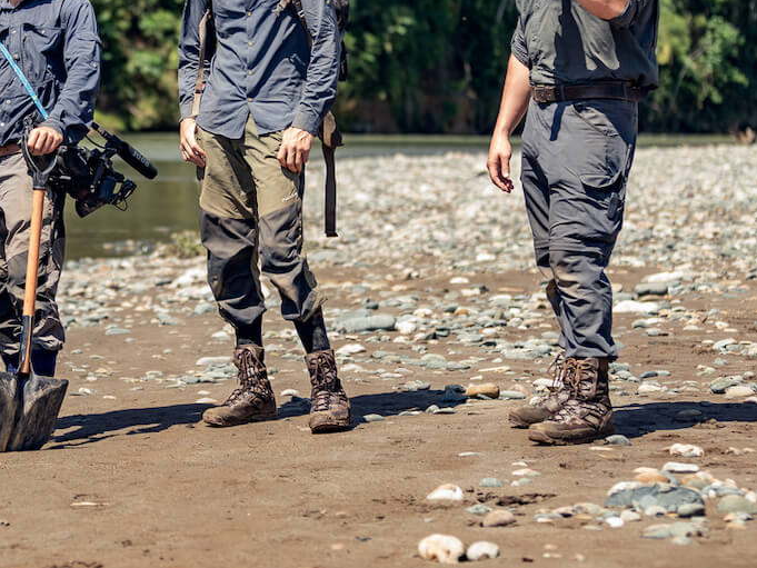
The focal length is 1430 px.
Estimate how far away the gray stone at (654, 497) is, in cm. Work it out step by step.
Edge pixels: (607, 496), (704, 503)
Actual span: about 29.1 cm
Apparent span = sqrt((704 - 607)^2 + (503 - 496)^2) = 97 px
Depth = focal length * actual span / apparent span = 1430 * 29.1 / 97 = 429.0 cm
